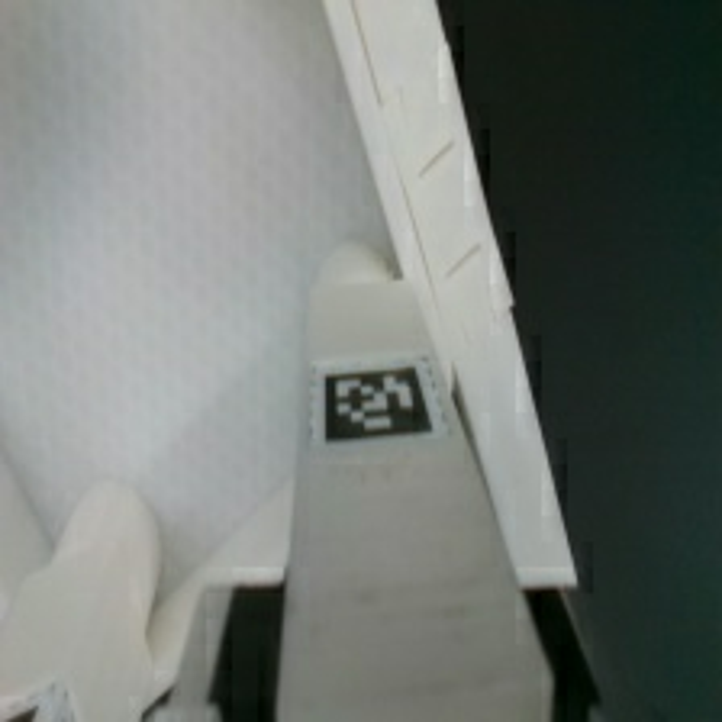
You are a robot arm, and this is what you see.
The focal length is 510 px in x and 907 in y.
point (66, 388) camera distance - 17.8 centimetres.
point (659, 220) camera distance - 19.2 centimetres.
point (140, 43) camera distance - 15.9 centimetres.
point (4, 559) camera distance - 17.2 centimetres.
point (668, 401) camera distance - 20.7 centimetres.
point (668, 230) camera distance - 19.3 centimetres.
